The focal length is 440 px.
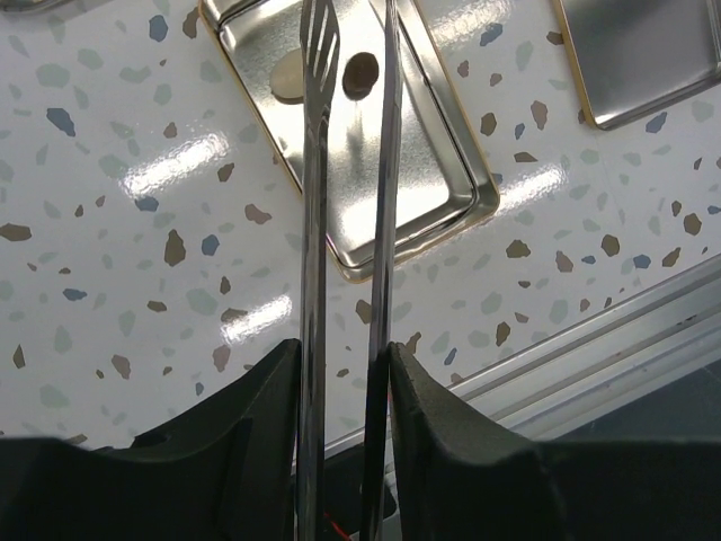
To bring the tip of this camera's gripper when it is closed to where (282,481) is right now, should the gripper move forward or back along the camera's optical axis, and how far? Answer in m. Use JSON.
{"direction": "back", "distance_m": 0.042}

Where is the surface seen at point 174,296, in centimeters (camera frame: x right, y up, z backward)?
(-14.3, -1.7, -32.4)

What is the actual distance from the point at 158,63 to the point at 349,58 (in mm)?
127

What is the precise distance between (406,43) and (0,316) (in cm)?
34.7

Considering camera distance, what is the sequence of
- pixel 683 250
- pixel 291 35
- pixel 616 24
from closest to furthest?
1. pixel 291 35
2. pixel 616 24
3. pixel 683 250

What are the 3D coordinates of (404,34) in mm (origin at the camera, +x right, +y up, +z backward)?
(25, 163, -297)

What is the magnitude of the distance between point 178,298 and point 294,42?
0.198 m

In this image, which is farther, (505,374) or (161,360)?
(505,374)

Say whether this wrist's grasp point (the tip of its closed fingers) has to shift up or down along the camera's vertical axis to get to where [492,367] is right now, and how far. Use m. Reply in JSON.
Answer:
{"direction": "down", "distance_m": 0.054}

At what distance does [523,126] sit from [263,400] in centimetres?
30.0

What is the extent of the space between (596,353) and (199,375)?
325mm

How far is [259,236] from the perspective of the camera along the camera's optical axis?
32.0cm

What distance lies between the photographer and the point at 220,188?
31.0 centimetres

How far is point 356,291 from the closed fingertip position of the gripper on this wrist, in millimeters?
189

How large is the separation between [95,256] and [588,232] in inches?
14.65

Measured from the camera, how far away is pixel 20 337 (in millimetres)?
319

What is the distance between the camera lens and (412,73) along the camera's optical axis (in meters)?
0.304

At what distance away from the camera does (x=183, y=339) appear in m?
0.332

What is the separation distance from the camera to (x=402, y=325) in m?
0.347

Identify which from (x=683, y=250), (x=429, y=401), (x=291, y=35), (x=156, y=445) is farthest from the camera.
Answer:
(x=683, y=250)

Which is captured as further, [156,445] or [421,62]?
[421,62]

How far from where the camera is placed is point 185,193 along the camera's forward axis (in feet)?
1.011

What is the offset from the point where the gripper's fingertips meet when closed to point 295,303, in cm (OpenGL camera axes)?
(-4.7, 0.2, -18.6)

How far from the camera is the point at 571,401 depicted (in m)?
0.376

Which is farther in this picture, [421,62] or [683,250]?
[683,250]

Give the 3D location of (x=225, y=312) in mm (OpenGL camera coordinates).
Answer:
(-107, -29, -331)

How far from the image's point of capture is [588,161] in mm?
333
